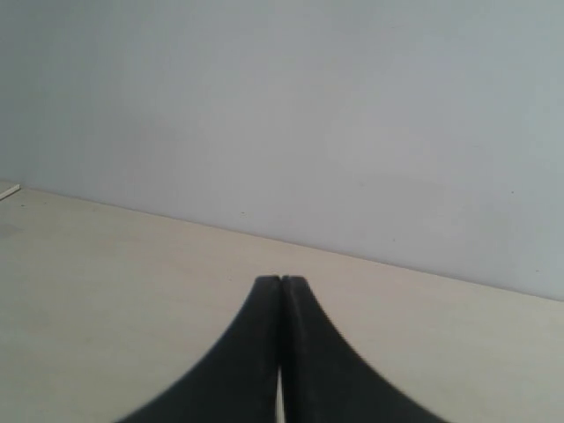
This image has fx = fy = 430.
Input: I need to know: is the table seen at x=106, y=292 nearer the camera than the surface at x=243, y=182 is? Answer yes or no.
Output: Yes.
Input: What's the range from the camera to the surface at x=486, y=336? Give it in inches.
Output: 23.2
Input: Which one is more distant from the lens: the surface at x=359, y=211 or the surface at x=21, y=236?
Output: surface at x=359, y=211
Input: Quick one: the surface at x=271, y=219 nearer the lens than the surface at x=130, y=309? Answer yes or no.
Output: No.
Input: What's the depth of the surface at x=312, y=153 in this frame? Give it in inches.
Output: 26.8
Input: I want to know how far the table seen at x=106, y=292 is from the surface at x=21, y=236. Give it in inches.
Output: 6.6
